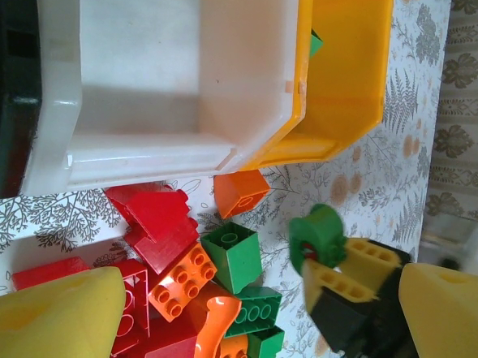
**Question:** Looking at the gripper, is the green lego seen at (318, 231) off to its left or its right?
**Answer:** That's right.

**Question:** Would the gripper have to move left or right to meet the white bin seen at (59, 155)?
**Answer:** I'm going with left.

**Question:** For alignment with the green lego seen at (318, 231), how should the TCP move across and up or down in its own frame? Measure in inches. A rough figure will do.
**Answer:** The in-plane displacement from the gripper axis to the green lego seen at (318, 231) amounts to 2 in right and 4 in down.

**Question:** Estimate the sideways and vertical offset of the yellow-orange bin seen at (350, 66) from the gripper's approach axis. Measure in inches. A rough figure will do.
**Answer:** To line the gripper up with the yellow-orange bin seen at (350, 66) in its own frame, it should move 3 in right and 1 in up.

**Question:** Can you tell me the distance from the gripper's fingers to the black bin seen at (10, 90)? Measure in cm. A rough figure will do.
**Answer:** The black bin seen at (10, 90) is 9 cm away.

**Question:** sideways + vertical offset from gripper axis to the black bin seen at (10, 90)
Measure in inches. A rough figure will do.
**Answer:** Aligning the claw with the black bin seen at (10, 90) in the gripper's own frame takes 3 in left and 2 in up.

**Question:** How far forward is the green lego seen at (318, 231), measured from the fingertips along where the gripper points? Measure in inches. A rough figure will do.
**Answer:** Approx. 5 in.

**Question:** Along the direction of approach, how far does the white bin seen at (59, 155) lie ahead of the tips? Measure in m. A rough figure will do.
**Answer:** Something like 0.04 m.

